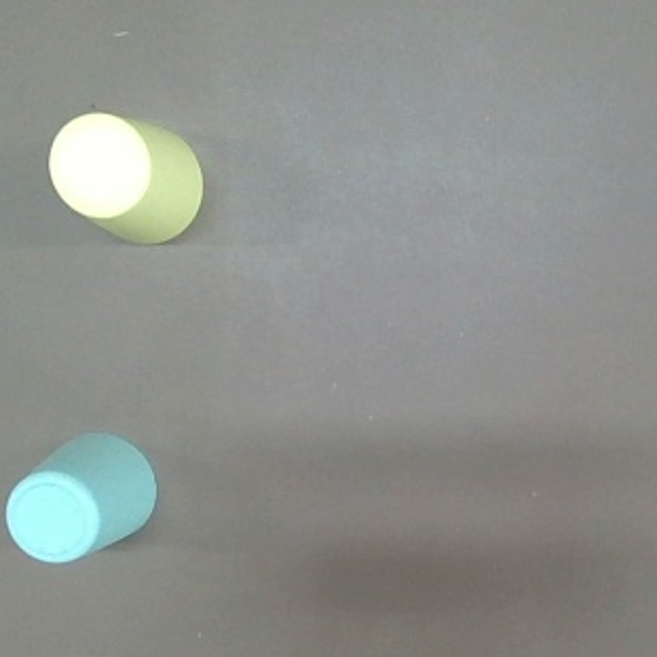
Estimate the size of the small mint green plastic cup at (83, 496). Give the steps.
Real span ≈ 9.8 cm
Edge pixels: (12, 532), (148, 464)
Apparent span = sqrt((148 - 12)^2 + (532 - 464)^2) = 152 px
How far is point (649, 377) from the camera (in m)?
0.549
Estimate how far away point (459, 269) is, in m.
0.538
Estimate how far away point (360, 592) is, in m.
0.574
